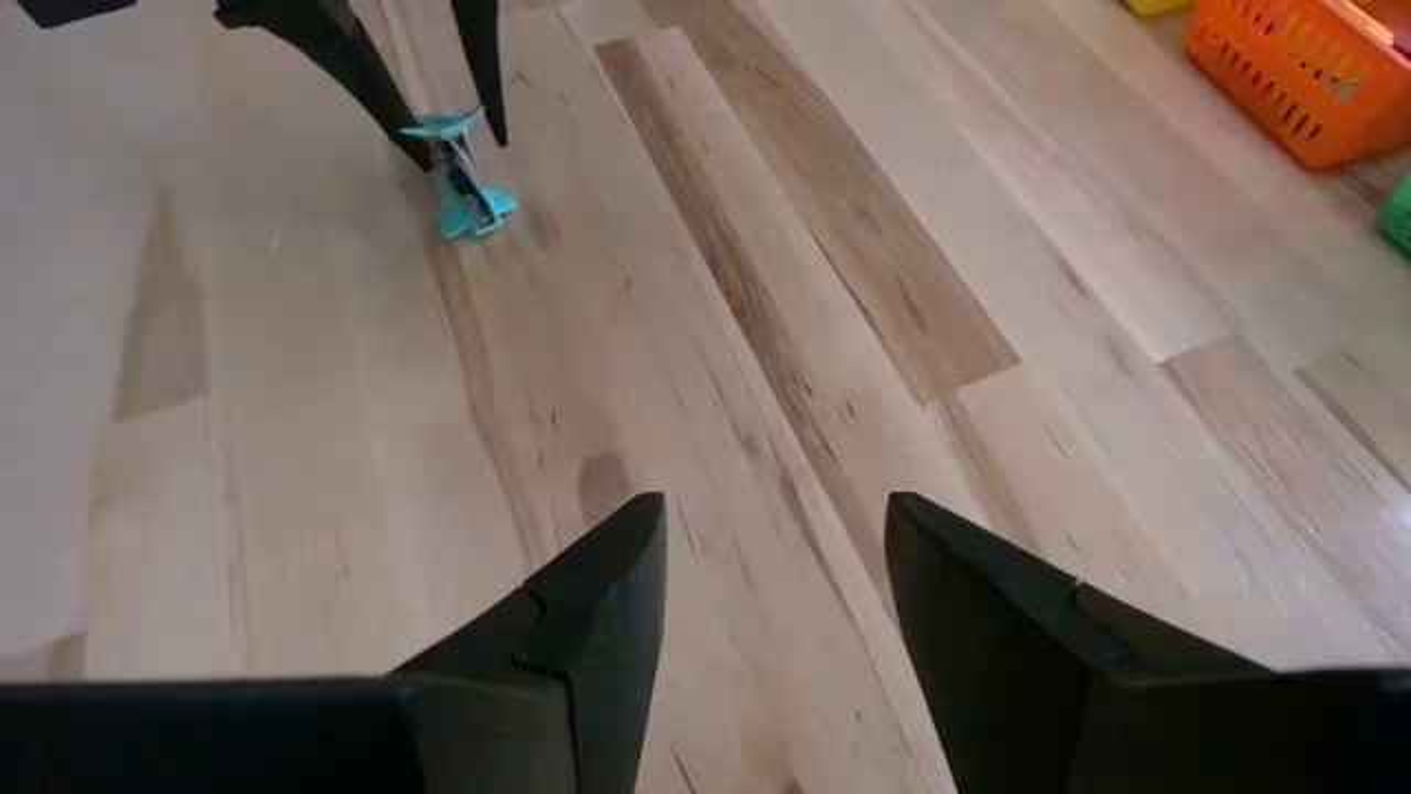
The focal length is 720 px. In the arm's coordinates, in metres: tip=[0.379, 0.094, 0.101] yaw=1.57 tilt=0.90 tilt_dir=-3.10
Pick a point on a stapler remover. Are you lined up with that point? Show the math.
Stapler remover: at (459, 188)
Going straight down, the gripper lands at: (782, 658)
Error right in the image ≈ -0.121 m
Error up in the image ≈ 0.176 m
Image right, in the arm's axes = (cos(yaw), sin(yaw)) = (cos(1.57), sin(1.57)) = (0.001, 1.000)
Image up, in the arm's axes = (-sin(yaw), cos(yaw)) = (-1.000, 0.001)
Move = error right × image right + error up × image up = -0.121 × (0.001, 1.000) + 0.176 × (-1.000, 0.001) = (-0.176, -0.121) m
Goal = tip + move = (0.379, 0.094) + (-0.176, -0.121) = (0.203, -0.027) m
Distance to move = √((-0.176)² + (-0.121)²) = 0.214 m
Lined up (within 0.02 m)? 0.214 ≥ 0.02, so no
